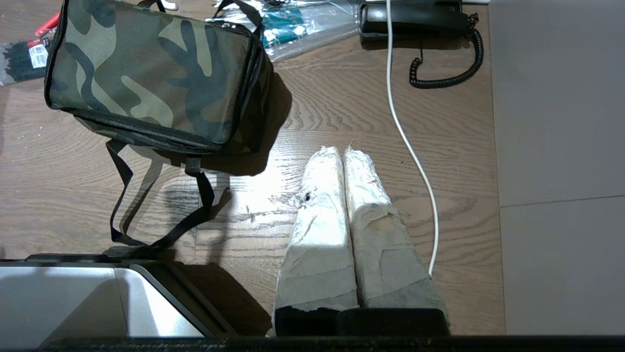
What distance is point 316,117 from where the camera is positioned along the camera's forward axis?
2.144ft

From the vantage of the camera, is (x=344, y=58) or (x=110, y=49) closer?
(x=110, y=49)

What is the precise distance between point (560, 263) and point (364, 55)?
0.517m

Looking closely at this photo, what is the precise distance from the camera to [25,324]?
1.150ft

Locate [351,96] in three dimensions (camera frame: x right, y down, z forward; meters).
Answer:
(0.079, -0.169, 0.661)

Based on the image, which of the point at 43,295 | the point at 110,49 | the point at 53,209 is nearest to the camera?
the point at 43,295

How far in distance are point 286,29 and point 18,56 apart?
57.0 cm

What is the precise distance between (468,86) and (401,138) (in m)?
0.188

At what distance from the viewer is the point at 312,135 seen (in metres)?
0.648

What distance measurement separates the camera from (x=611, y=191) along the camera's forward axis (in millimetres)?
400

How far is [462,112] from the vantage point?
2.163ft

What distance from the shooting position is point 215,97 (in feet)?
1.567

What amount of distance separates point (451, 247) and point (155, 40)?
642mm

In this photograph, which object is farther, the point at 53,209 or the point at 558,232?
the point at 53,209

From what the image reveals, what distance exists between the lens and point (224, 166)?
0.640 meters

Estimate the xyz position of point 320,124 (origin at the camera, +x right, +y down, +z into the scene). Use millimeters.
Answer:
(12, -106, 651)

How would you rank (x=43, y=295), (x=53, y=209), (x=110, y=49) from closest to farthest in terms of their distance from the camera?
(x=43, y=295)
(x=110, y=49)
(x=53, y=209)

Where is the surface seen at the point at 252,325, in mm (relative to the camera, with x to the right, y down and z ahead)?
(-118, 286, 597)

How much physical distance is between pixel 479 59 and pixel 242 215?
23.45 inches

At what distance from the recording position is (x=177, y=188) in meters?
0.636

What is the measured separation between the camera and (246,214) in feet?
2.055

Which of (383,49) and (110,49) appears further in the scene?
(383,49)

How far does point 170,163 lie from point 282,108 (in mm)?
258
